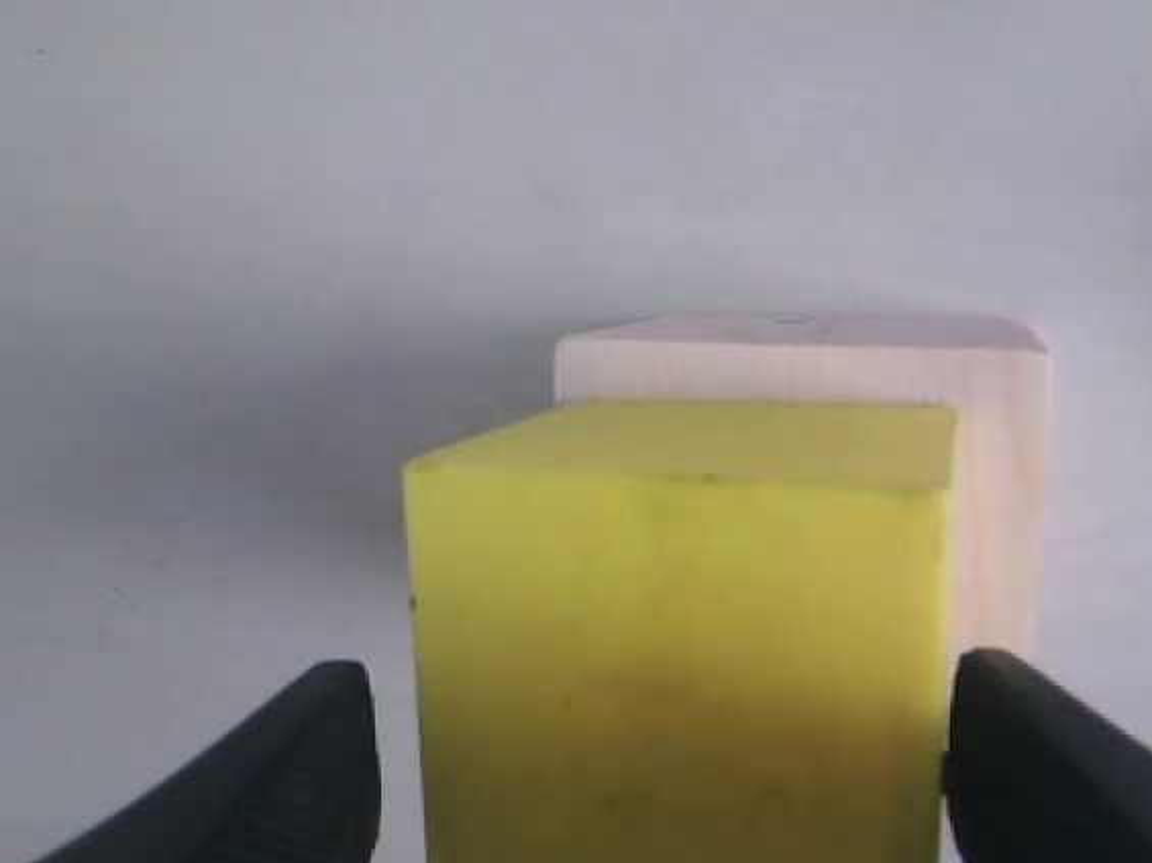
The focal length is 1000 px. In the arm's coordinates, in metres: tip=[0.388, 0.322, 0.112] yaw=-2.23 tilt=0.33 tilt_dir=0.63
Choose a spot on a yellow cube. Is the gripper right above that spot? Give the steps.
Yellow cube: at (682, 692)
Where the gripper would land: (661, 734)
Error right in the picture ≈ 0.005 m
Error up in the picture ≈ 0.011 m
Picture right, in the arm's axes = (cos(yaw), sin(yaw)) = (cos(-2.23), sin(-2.23)) = (-0.612, -0.790)
Picture up, in the arm's axes = (-sin(yaw), cos(yaw)) = (0.790, -0.612)
Move = error right × picture right + error up × picture up = 0.005 × (-0.612, -0.790) + 0.011 × (0.790, -0.612) = (0.006, -0.011) m
New position = tip + move = (0.388, 0.322) + (0.006, -0.011) = (0.394, 0.311) m
Length of the move = √(0.006² + (-0.011)²) = 0.013 m
Lined up (within 0.02 m)? 0.013 < 0.02, so yes
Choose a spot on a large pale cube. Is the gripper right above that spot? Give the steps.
Large pale cube: at (875, 396)
Where the gripper would land: (661, 734)
Error right in the picture ≈ 0.018 m
Error up in the picture ≈ 0.033 m
Picture right, in the arm's axes = (cos(yaw), sin(yaw)) = (cos(-2.23), sin(-2.23)) = (-0.612, -0.790)
Picture up, in the arm's axes = (-sin(yaw), cos(yaw)) = (0.790, -0.612)
Move = error right × picture right + error up × picture up = 0.018 × (-0.612, -0.790) + 0.033 × (0.790, -0.612) = (0.015, -0.034) m
New position = tip + move = (0.388, 0.322) + (0.015, -0.034) = (0.403, 0.288) m
Length of the move = √(0.015² + (-0.034)²) = 0.037 m
Lined up (within 0.02 m)? 0.037 ≥ 0.02, so no
